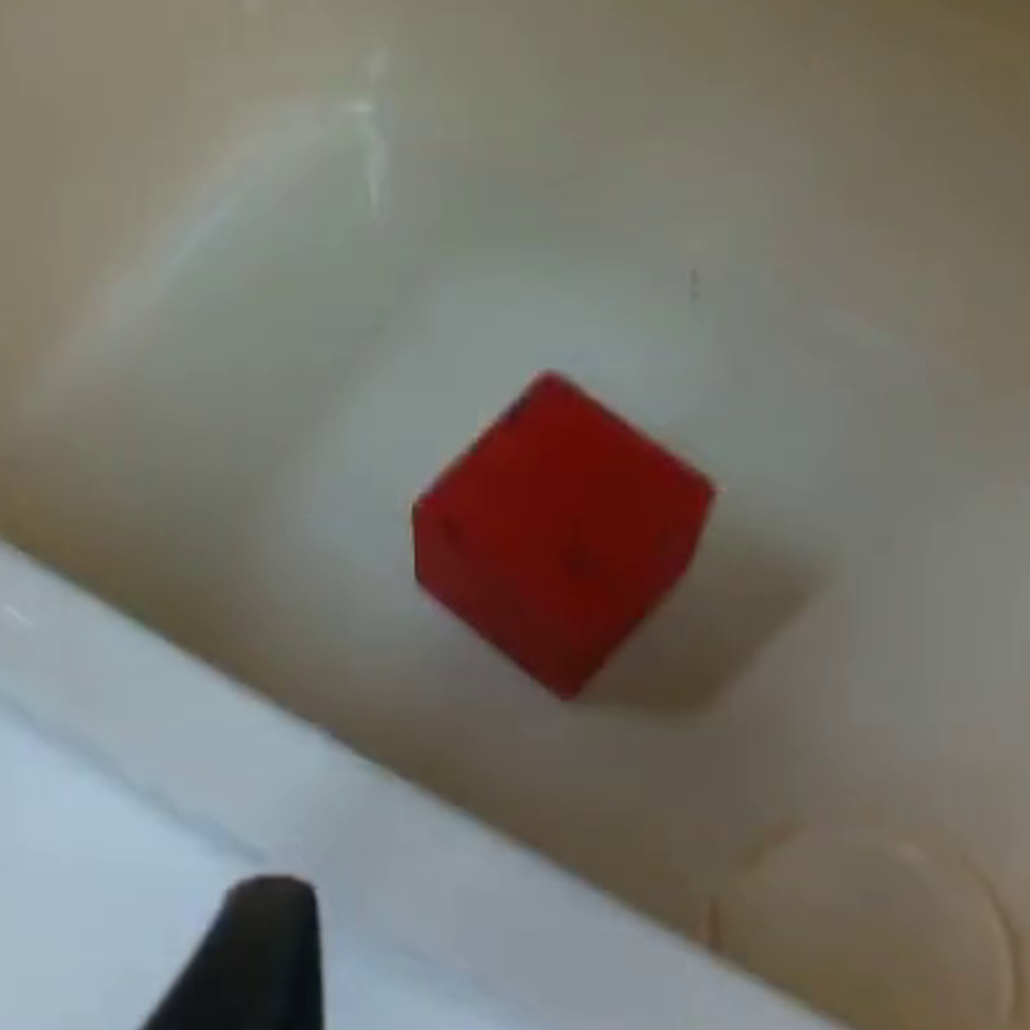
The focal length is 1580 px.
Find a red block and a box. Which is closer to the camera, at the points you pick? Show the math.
Red block: pixel (564, 530), depth ≈ 35.5 cm
Box: pixel (79, 674), depth ≈ 25.5 cm
Compare the depths: 25.5 < 35.5
Answer: box
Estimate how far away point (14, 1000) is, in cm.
35.4
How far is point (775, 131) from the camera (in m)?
0.401
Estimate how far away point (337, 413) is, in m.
0.431
